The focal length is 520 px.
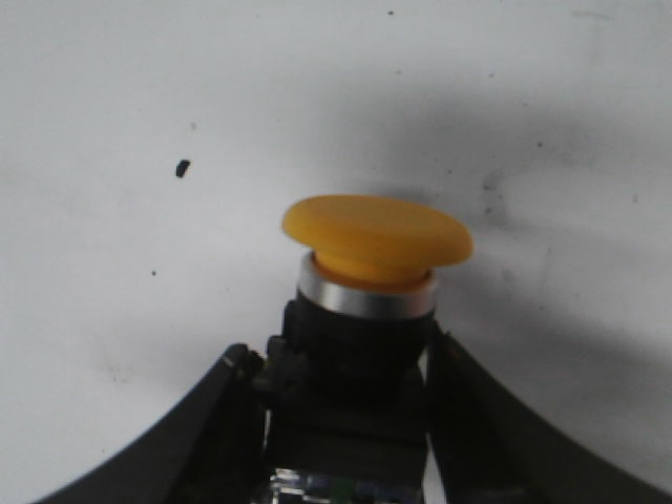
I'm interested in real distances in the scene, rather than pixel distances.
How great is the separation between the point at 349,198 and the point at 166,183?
0.073 metres

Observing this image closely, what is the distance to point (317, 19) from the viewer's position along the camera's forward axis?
5.89 inches

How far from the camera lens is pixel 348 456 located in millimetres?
101

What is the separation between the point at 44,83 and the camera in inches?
6.37

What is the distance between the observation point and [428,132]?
0.151m

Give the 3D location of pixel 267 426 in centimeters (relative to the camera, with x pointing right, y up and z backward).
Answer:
(-1.0, -2.9, -7.9)

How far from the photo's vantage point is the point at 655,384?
0.155 m

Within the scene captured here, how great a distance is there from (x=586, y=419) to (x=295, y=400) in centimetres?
10.8

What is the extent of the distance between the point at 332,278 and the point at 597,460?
2.02 inches

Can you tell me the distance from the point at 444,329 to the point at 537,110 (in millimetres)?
69

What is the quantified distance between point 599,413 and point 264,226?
0.385ft

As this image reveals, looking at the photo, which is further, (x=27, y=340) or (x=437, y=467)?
(x=27, y=340)

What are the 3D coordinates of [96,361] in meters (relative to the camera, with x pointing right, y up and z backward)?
(-0.080, -0.041, -0.176)

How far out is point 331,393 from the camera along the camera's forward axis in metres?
0.105

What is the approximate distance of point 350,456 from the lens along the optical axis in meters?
0.101

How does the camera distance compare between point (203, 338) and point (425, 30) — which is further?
point (203, 338)

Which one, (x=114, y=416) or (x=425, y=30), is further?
(x=114, y=416)

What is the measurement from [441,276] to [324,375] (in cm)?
6.6

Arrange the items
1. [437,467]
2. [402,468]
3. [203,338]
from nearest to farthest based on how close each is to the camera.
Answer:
[437,467] < [402,468] < [203,338]

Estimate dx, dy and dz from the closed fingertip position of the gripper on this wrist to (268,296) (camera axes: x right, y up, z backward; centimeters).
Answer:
(-2.4, 1.4, -4.8)

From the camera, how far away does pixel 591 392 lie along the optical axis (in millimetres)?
158

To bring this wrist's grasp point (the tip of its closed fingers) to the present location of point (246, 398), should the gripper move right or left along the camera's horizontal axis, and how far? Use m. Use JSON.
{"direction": "left", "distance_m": 0.019}

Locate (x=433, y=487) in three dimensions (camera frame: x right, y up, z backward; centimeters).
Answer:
(1.3, -3.2, -6.7)

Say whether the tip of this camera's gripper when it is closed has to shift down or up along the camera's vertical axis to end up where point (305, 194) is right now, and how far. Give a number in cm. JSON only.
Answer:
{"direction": "up", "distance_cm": 4.6}

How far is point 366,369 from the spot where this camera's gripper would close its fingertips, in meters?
0.016

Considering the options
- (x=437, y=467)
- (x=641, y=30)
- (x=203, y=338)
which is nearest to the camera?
(x=437, y=467)

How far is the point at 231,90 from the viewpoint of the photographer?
0.510ft
